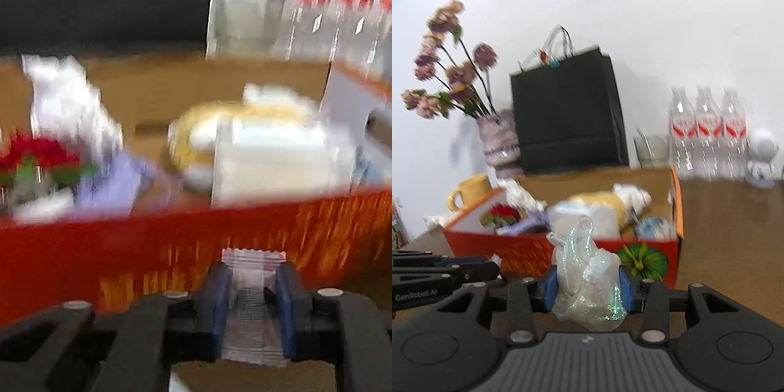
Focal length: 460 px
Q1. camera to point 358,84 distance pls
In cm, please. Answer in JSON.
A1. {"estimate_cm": 38.6}

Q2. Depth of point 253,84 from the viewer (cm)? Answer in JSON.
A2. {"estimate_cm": 41.7}

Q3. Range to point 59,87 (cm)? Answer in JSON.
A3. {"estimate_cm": 25.8}

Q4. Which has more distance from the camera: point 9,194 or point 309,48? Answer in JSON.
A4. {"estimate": "point 309,48"}

